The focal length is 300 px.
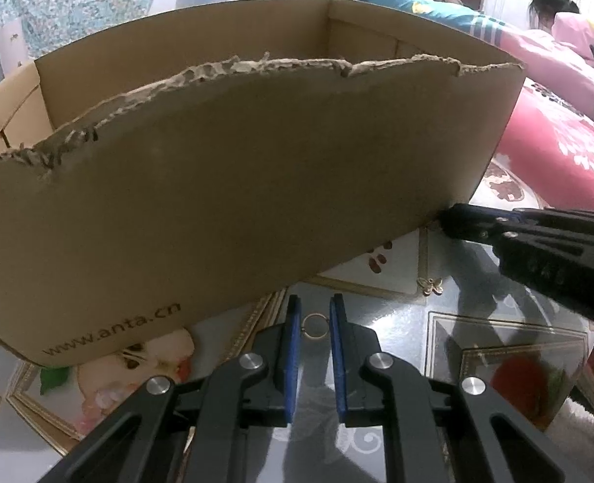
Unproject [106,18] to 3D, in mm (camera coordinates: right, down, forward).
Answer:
(-1239, -1368, 1201)

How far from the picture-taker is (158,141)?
0.063m

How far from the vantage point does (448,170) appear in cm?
14.2

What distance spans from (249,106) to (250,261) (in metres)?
0.065

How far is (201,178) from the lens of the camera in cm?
7.8

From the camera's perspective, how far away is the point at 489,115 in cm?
12.3

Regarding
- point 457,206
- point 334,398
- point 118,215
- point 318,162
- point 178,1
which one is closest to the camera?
point 118,215

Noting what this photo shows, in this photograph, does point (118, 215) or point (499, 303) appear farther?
point (499, 303)

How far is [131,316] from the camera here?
0.353 feet

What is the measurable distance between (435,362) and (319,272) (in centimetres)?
7.5

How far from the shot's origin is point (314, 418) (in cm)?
10.9

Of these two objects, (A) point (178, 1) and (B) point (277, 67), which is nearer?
(B) point (277, 67)

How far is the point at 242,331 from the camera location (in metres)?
0.135

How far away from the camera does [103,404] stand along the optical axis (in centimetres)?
10.4

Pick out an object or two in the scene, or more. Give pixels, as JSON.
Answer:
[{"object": "small gold ring", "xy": [315, 327]}]

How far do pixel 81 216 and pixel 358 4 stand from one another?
0.896 feet

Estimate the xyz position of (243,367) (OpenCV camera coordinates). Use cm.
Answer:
(-1.5, 3.5, 7.7)

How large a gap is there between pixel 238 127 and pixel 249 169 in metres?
0.015
